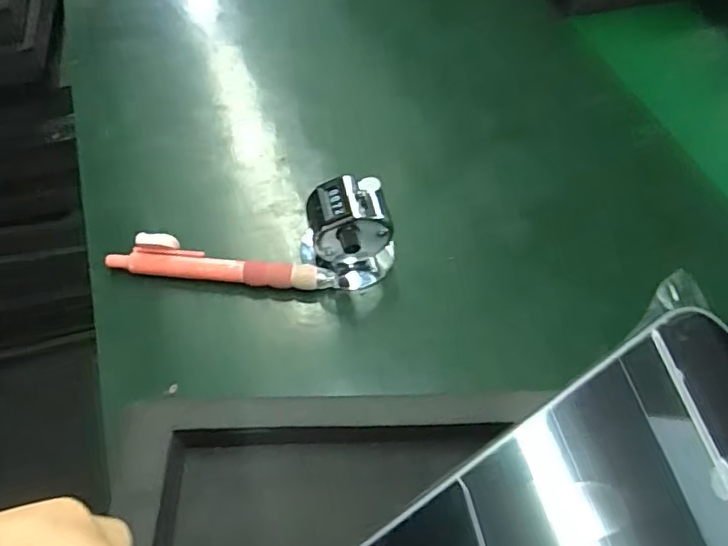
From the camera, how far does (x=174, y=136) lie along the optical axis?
1.296ft

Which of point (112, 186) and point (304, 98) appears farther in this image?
point (304, 98)

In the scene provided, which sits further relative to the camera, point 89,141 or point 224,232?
point 89,141

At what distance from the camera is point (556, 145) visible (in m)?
0.408

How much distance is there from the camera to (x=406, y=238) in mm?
373

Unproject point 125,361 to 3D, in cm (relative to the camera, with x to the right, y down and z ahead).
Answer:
(-13.7, 5.1, 33.3)

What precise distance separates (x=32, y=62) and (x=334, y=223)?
44.6cm

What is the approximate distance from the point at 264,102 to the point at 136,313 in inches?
6.98

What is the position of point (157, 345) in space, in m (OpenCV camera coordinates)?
(-0.119, 0.042, 0.336)

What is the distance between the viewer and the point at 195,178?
0.374 metres

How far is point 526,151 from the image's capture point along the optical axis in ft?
1.331

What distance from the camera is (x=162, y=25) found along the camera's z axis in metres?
0.469

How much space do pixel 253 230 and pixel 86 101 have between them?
176 millimetres

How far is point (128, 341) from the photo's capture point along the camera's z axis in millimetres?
334

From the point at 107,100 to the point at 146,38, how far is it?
0.079m

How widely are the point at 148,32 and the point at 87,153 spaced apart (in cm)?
14.2

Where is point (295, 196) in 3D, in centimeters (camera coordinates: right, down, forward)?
(-4.3, -4.8, 36.7)

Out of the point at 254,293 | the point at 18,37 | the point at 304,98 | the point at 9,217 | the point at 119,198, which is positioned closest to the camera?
the point at 254,293

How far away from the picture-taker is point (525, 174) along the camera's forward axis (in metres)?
0.393

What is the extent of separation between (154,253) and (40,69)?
382mm

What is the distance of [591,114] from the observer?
42.0cm

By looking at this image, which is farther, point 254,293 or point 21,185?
point 21,185

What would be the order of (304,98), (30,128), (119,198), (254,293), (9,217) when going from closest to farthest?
(254,293), (119,198), (304,98), (30,128), (9,217)
